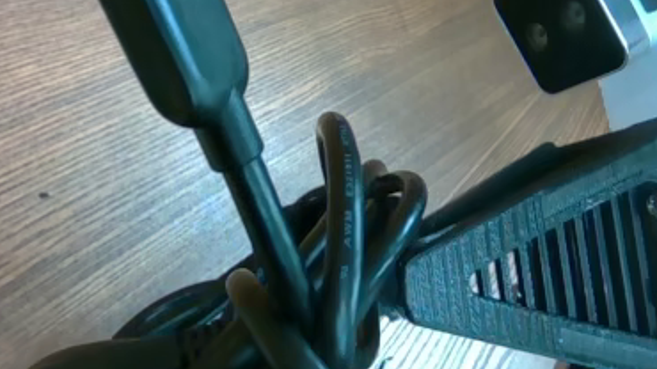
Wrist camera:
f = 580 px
Query: Which lies at a shorter distance from the camera: the spot at pixel [79, 43] or the spot at pixel [292, 158]?
Result: the spot at pixel [79, 43]
Query: How far away from the viewer does the spot at pixel [123, 190] sit, in cm?
Result: 26.2 cm
Query: What's the distance to the spot at pixel [588, 183] from the camera position, in cm?
Result: 12.7 cm
